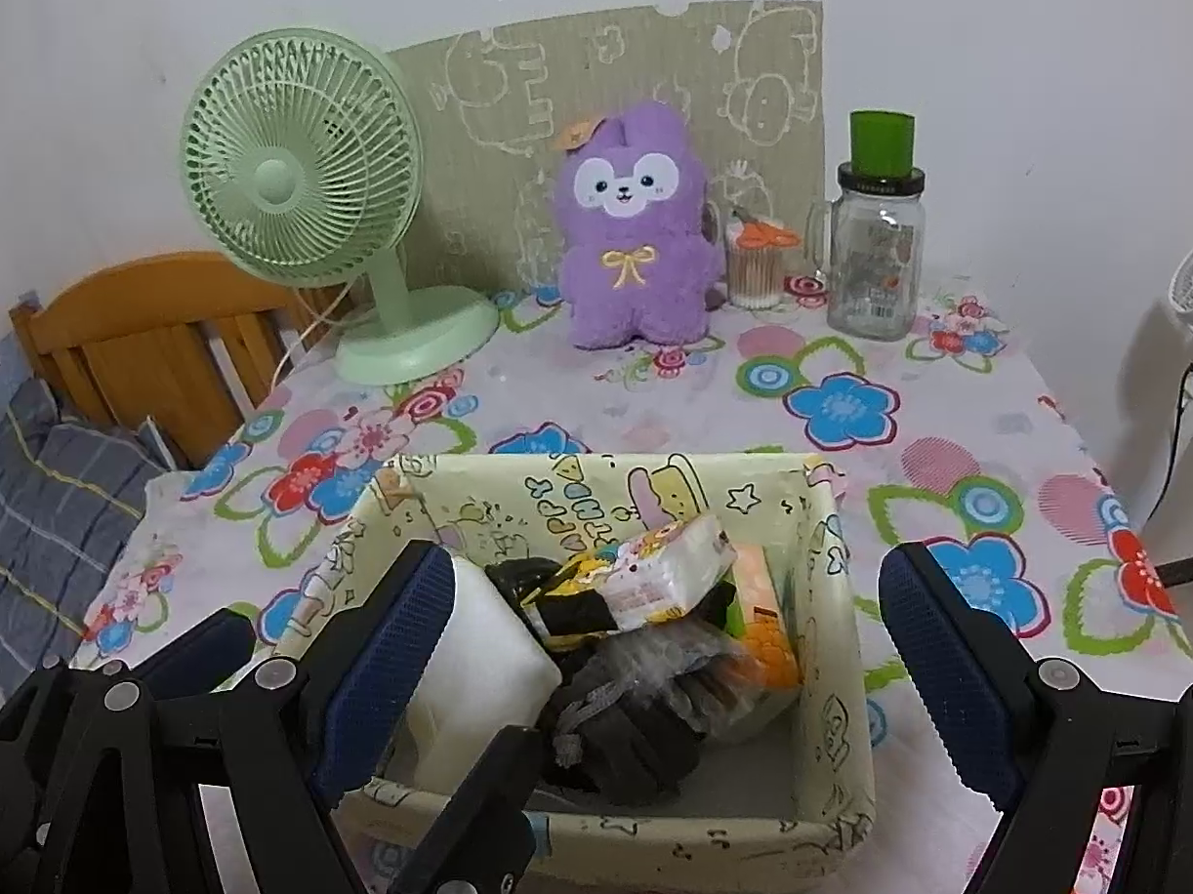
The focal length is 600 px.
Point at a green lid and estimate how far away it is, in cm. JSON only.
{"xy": [878, 134], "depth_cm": 40.5}
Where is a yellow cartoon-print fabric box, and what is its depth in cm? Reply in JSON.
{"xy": [493, 508], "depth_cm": 25.5}
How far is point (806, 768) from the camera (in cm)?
17.4
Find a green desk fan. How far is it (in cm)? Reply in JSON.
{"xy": [298, 134], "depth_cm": 34.1}
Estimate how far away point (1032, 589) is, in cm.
26.6
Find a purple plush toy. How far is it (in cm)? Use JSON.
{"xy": [639, 265], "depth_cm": 48.2}
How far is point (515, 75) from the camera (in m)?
0.520
